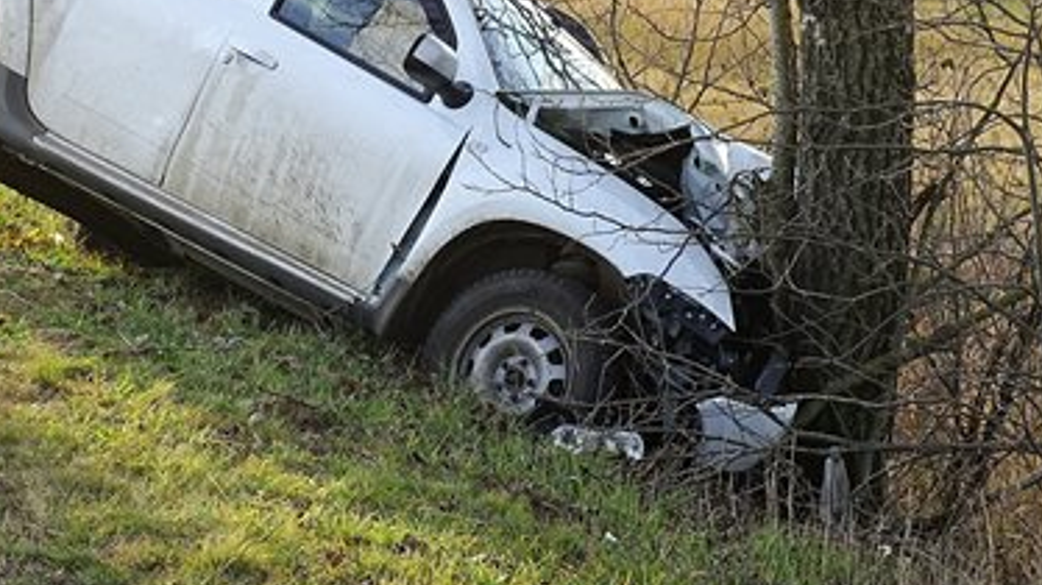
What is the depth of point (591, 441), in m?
7.86
